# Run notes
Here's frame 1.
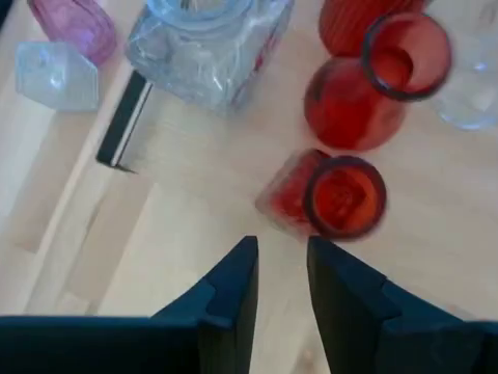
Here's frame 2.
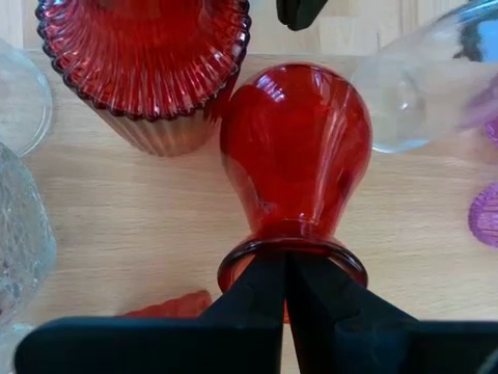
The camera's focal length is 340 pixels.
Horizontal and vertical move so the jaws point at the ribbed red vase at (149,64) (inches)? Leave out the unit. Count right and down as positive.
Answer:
[-1.5, -2.2]
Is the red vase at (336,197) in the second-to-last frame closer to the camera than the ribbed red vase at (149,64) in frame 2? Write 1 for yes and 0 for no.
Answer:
0
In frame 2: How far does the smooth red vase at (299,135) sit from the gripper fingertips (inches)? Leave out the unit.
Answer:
1.5
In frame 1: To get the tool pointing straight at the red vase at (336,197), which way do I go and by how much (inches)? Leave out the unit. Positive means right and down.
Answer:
[1.0, -0.2]
